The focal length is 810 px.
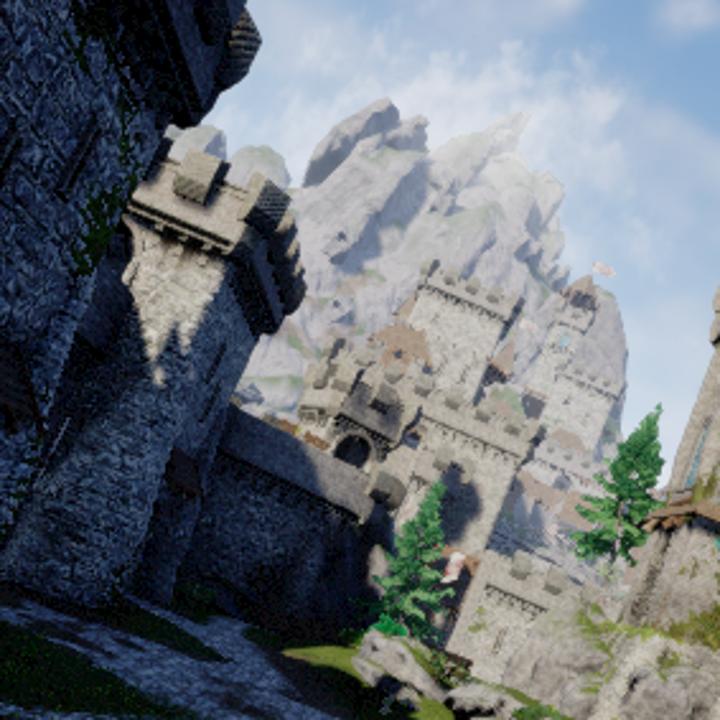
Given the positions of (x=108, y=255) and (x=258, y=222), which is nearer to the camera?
(x=258, y=222)

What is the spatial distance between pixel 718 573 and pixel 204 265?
26.3 m

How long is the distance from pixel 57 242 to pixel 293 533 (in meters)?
32.4

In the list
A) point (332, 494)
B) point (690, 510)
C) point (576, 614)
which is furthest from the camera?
point (332, 494)

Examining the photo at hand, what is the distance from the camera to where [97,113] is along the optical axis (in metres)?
18.3

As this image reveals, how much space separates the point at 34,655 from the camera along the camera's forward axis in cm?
1841

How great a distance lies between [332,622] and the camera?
46740 millimetres

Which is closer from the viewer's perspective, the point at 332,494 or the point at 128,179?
the point at 128,179

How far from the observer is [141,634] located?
27231mm

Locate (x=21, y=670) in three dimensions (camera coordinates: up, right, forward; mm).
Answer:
(-6908, -7466, 17577)

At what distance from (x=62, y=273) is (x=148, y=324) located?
39.2 ft

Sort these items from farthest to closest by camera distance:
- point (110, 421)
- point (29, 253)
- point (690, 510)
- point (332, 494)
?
point (332, 494)
point (690, 510)
point (110, 421)
point (29, 253)

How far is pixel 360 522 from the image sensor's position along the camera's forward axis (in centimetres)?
4976

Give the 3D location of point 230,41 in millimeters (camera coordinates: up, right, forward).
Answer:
(8298, -3421, 22491)

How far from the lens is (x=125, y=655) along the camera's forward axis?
76.4ft

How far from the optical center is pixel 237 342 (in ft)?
123

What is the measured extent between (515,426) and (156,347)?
157 ft

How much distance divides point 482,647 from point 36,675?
5141 cm

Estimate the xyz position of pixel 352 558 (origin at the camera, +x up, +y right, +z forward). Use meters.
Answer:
(-12.38, -0.46, 49.20)

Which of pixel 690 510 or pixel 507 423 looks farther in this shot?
pixel 507 423

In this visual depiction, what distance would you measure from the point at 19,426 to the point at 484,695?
66.7 feet

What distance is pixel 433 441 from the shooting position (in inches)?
2903

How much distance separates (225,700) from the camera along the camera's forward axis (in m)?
21.9
